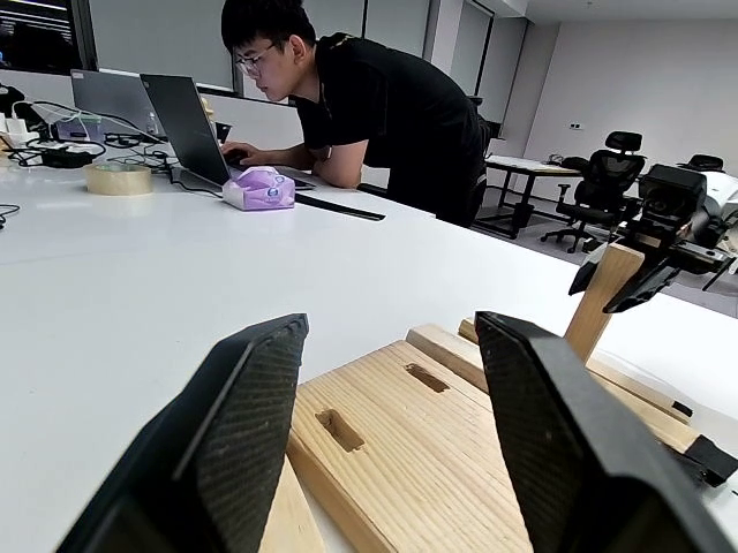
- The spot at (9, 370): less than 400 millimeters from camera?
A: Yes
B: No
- A
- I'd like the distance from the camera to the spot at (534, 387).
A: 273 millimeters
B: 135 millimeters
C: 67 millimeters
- C
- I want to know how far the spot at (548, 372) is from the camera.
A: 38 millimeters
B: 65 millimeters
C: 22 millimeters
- B
